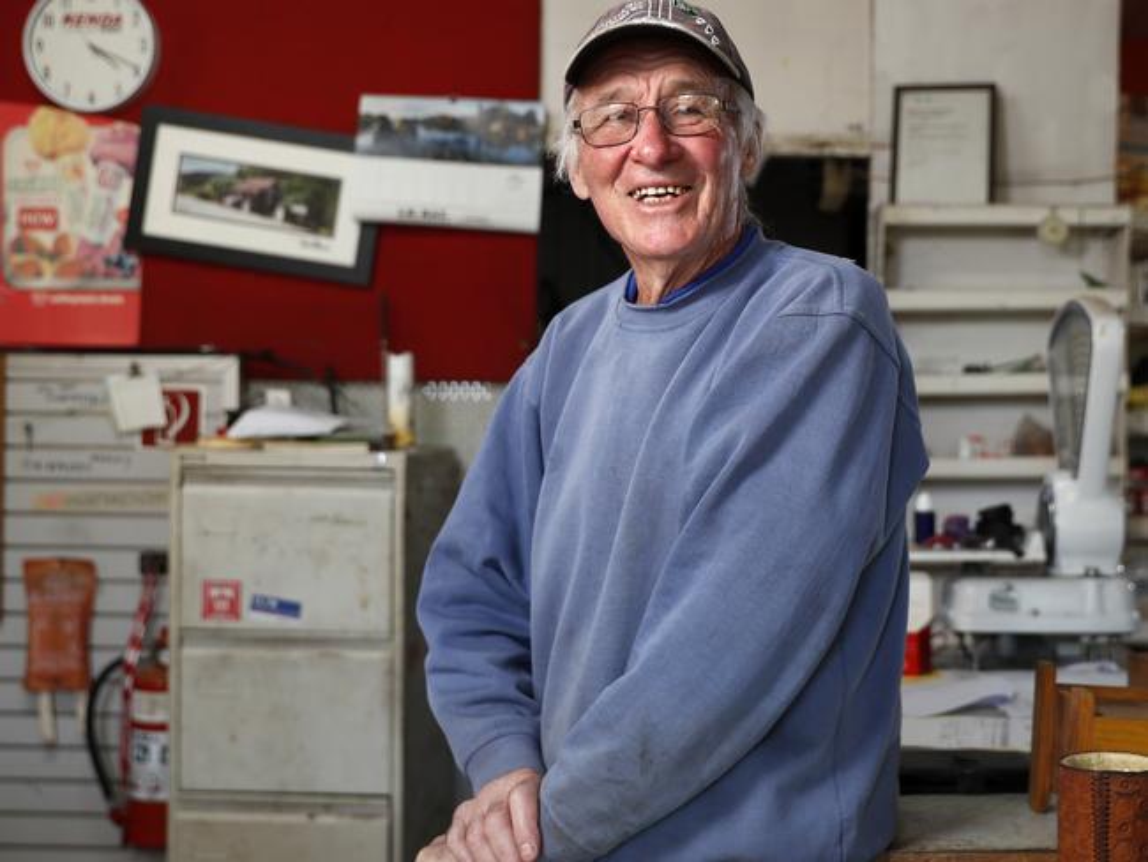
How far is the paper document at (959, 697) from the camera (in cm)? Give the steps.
Edge pixels: (901, 703), (1014, 685)
Actual size ~ 21.1 cm
Apparent size = sqrt((1014 - 901)**2 + (703 - 685)**2) = 114 px
Focal length ~ 1390 px
Depth = focal length * actual size / apparent size = 1390 * 21.1 / 114 = 257.3 cm
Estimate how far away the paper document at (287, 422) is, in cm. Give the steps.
Edge pixels: (231, 424), (348, 424)
Actual size ~ 31.0 cm
Apparent size = 348 - 231 = 117 px
Depth = focal length * actual size / apparent size = 1390 * 31.0 / 117 = 368.3 cm
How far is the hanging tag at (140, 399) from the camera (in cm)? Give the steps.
Edge pixels: (109, 403), (164, 403)
Actual size ~ 16.6 cm
Apparent size = 164 - 109 = 55 px
Depth = focal length * actual size / apparent size = 1390 * 16.6 / 55 = 419.5 cm
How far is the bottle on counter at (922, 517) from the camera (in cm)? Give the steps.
Edge pixels: (924, 490), (924, 545)
Actual size ~ 13.5 cm
Apparent size = 545 - 490 = 55 px
Depth = focal length * actual size / apparent size = 1390 * 13.5 / 55 = 341.2 cm
